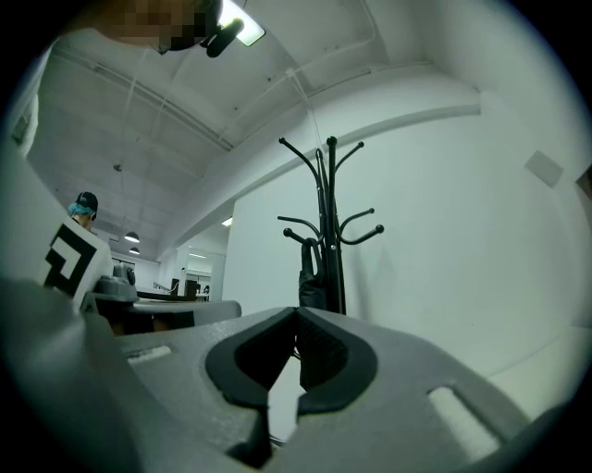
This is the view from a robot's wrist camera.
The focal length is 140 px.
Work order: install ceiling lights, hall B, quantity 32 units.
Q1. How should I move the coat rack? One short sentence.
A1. Take off anything hanging on it, then hold it upright by its central pole.

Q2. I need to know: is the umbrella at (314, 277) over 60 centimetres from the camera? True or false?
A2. false

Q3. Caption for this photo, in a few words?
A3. Gripper facing a black coat rack

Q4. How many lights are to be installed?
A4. 32 units

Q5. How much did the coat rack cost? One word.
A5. Unknown

